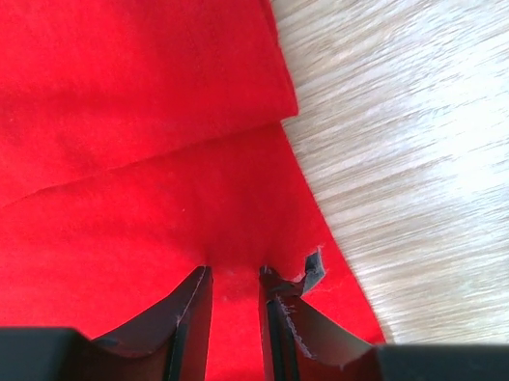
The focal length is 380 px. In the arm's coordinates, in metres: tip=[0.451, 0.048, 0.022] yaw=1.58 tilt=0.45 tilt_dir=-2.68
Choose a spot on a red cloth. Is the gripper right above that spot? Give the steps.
Red cloth: pixel (111, 153)
Spot straight below the gripper: (236, 270)
Gap right in the image ≈ -0.045 m
Gap up in the image ≈ 0.046 m
Image right, in the arm's axes = (cos(yaw), sin(yaw)) = (cos(1.58), sin(1.58)) = (-0.009, 1.000)
Image up, in the arm's axes = (-sin(yaw), cos(yaw)) = (-1.000, -0.009)
Move = gap right · image right + gap up · image up = -0.045 · (-0.009, 1.000) + 0.046 · (-1.000, -0.009) = (-0.046, -0.045) m
Goal = tip + move = (0.451, 0.048) + (-0.046, -0.045) = (0.405, 0.003) m
Distance to move = √((-0.046)² + (-0.045)²) = 0.064 m
Lined up (within 0.02 m)? 0.064 ≥ 0.02, so no
